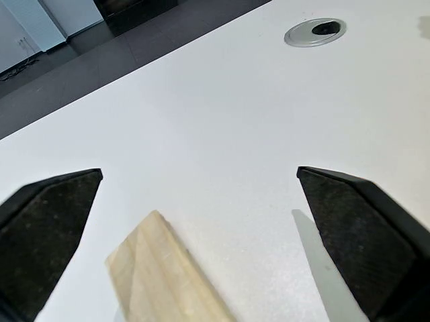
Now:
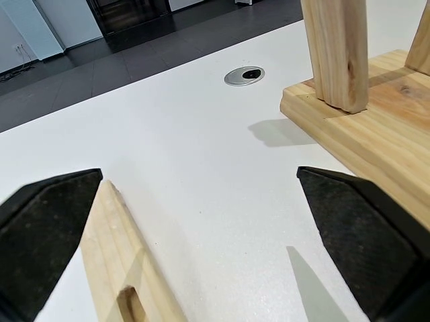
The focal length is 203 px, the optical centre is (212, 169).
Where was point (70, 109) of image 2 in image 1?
[83, 100]
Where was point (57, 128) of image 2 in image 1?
[70, 126]
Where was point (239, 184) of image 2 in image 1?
hidden
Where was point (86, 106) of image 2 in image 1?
[101, 95]
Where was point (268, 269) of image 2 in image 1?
out of view
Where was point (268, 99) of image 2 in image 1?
[365, 62]
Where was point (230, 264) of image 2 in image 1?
out of view
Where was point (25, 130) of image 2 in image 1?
[33, 131]
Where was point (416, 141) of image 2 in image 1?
out of view
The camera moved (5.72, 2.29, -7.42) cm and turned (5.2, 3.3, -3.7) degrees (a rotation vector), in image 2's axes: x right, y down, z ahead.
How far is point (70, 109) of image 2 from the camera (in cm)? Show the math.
In image 1: (83, 100)
Lens distortion: small
With the camera's turn undone = (83, 100) rotated by (-5.2, -3.3, 3.7) degrees = (74, 109)
Disparity in x = 74 - 70 = 4 px, too small to triangulate
Depth by eye ≈ 39.4 cm
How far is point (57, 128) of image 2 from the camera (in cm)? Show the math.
In image 1: (70, 126)
Lens distortion: small
With the camera's turn undone = (70, 126) rotated by (-5.2, -3.3, 3.7) degrees = (57, 134)
Disparity in y = 134 - 128 = 6 px, too small to triangulate
Depth by eye ≈ 35.1 cm
